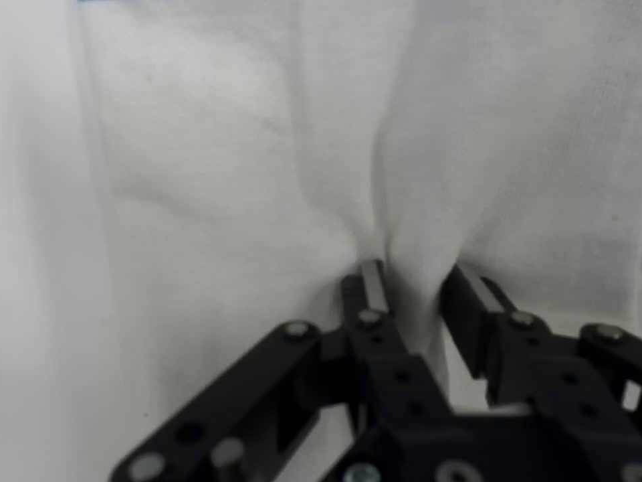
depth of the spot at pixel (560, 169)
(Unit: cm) Looking through the camera, the spot at pixel (560, 169) is about 16.0 centimetres away.
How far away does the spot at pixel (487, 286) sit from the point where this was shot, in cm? Looking through the camera, the spot at pixel (487, 286) is about 15.5 centimetres away.
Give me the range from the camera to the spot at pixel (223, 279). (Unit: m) From the viewpoint of this photo, the spot at pixel (223, 279) is 0.170 metres away.
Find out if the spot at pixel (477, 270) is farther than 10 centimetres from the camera Yes
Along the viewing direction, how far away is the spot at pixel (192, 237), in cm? The spot at pixel (192, 237) sits 16.7 centimetres from the camera.
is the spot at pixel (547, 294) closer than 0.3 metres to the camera Yes
